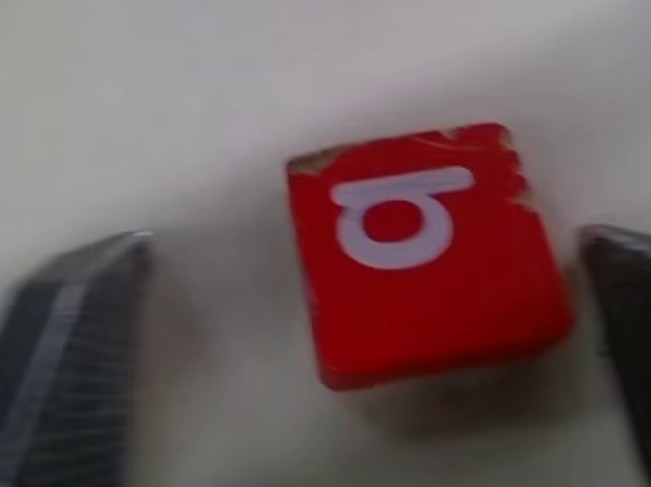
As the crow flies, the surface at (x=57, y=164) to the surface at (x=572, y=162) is 72 mm.
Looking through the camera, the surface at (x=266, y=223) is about 104 mm away.
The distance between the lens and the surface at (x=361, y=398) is 94 mm.
